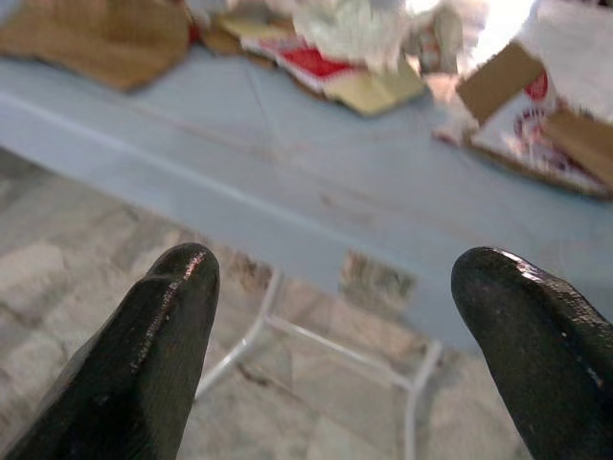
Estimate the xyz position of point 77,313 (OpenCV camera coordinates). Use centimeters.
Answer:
(-54.8, 20.1, 91.0)

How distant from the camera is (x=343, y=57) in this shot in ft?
0.89

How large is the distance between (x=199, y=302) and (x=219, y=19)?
0.938ft

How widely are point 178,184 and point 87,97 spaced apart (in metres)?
0.09

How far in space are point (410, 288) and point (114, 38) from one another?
24.4cm

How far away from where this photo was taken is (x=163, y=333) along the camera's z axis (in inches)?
2.53

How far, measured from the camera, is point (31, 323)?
0.88 meters

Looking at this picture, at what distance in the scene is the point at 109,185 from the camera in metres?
0.21

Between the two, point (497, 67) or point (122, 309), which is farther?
point (497, 67)

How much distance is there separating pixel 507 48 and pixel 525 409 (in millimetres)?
271

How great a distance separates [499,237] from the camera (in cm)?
18.9

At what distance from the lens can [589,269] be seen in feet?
0.59

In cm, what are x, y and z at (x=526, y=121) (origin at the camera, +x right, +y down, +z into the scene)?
(14.0, -6.9, 24.9)

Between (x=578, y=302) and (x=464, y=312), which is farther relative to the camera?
(x=464, y=312)

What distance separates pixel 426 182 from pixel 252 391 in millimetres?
771

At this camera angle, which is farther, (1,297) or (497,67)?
(1,297)

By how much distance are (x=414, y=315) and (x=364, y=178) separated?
0.250ft

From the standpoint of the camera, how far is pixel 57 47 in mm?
244

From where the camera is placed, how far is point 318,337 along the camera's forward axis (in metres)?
0.92

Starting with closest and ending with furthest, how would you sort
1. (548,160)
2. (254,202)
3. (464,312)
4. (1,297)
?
(464,312) → (254,202) → (548,160) → (1,297)

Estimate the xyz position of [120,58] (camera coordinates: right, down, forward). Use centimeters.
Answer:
(-12.1, -10.9, 24.7)

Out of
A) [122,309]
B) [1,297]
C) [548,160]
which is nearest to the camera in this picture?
[122,309]

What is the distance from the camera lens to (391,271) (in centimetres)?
16.9
